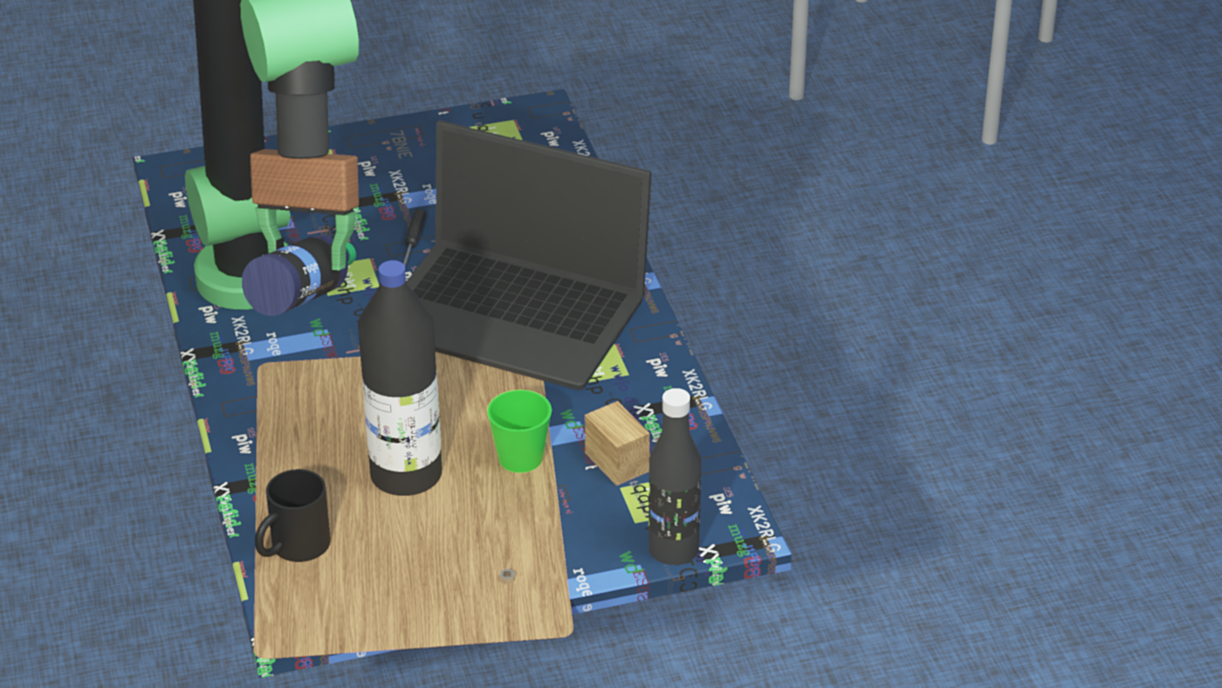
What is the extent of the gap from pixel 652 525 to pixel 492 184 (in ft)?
2.02

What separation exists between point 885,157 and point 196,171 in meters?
1.78

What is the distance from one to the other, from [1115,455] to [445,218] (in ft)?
4.17

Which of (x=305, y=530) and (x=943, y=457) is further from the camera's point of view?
(x=943, y=457)

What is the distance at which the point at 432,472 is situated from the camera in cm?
314.0

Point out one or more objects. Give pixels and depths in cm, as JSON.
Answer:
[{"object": "bottle", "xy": [675, 485], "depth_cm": 297.0}, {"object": "block", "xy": [617, 443], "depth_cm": 312.2}]

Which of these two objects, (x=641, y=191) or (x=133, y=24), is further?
(x=133, y=24)

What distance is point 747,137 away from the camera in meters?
4.85

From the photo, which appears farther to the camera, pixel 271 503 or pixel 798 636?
pixel 798 636

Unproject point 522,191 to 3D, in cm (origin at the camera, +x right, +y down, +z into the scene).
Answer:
(-11.6, -20.0, 341.8)

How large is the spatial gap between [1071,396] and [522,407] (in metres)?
1.38

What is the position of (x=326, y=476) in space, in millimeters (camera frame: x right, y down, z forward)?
(-345, 161, 3169)

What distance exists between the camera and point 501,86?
196.21 inches

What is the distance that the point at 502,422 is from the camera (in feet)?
10.45

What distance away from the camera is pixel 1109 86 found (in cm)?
497.8

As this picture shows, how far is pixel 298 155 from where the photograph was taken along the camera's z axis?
3.02 metres

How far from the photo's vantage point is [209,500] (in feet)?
13.38

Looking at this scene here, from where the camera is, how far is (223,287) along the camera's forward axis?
3.40 m
